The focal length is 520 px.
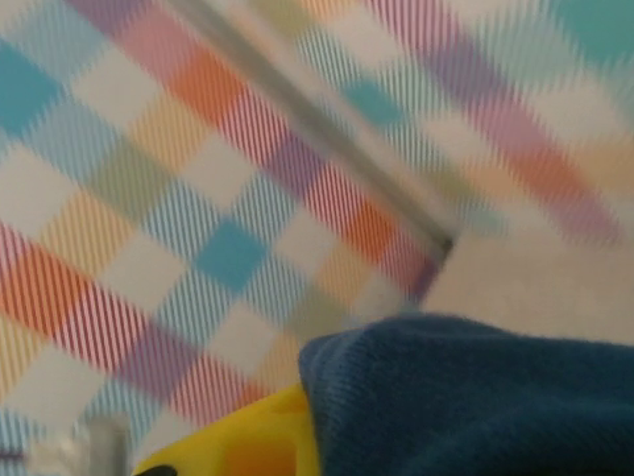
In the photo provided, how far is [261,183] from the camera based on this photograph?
2.559ft

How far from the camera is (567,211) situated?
0.660 m

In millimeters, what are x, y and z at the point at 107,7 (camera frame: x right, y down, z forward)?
(-272, -300, 665)

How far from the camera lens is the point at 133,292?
2.274ft

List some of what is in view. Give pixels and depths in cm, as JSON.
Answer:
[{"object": "navy cloth", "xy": [552, 423], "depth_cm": 6.0}]

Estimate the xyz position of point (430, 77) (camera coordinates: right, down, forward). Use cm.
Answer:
(13.1, -18.6, 58.5)

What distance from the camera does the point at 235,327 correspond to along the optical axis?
0.766 m

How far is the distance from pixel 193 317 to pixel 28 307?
20.2 centimetres

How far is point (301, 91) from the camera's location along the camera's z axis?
2.536ft

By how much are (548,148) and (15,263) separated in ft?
2.096

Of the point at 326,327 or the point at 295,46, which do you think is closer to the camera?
the point at 295,46

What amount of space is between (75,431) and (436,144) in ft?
1.832

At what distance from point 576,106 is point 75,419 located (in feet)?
2.244

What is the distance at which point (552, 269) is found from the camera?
68.3cm

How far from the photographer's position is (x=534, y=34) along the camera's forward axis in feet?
1.495

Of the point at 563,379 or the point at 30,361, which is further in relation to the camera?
the point at 30,361

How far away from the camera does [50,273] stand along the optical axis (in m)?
0.645

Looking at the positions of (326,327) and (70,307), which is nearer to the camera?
(70,307)
